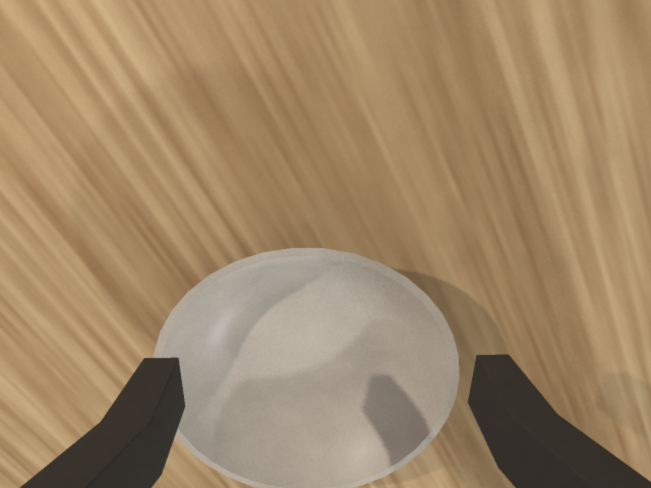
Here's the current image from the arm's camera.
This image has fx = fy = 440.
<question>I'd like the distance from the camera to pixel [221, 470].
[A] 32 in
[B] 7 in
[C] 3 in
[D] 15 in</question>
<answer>B</answer>
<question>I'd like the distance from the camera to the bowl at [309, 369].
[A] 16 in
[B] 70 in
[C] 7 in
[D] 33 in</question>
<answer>C</answer>
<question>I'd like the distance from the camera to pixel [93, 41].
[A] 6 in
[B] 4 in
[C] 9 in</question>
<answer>A</answer>
